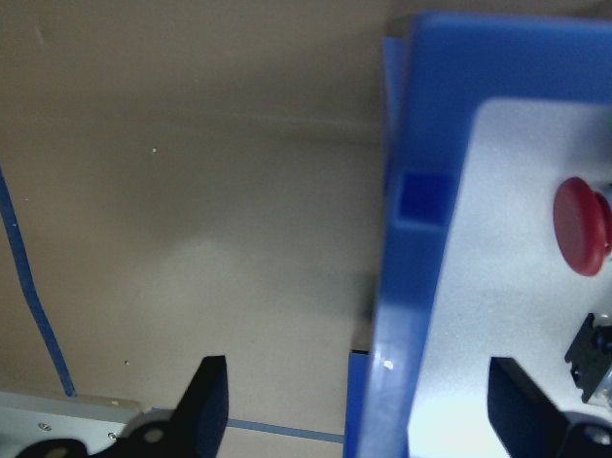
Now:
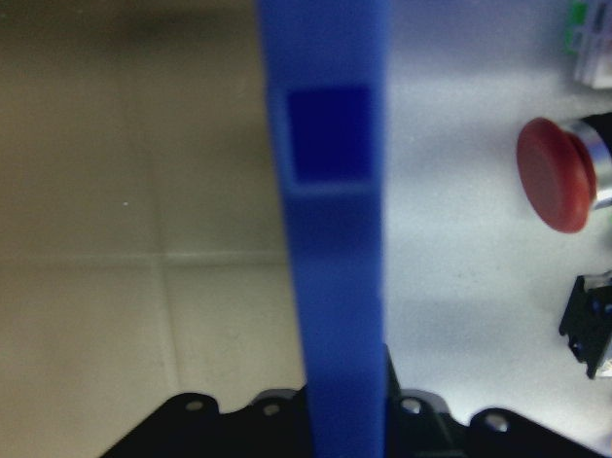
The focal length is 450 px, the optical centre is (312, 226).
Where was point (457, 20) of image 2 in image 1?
out of view
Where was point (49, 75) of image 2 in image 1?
out of view
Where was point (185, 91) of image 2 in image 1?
out of view
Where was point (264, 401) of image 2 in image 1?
on the gripper
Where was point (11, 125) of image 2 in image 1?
out of view
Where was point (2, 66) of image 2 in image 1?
out of view
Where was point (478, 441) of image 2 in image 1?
on the gripper
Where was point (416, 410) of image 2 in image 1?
on the gripper
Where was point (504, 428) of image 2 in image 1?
on the gripper
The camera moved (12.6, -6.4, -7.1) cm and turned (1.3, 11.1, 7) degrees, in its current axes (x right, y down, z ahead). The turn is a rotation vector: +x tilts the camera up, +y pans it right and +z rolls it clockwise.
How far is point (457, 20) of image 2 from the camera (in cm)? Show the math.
In image 1: out of view, so can't triangulate
Estimated depth ≈ 24.5 cm
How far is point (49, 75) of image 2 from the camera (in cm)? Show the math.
In image 1: out of view, so can't triangulate
Estimated depth ≈ 23.5 cm
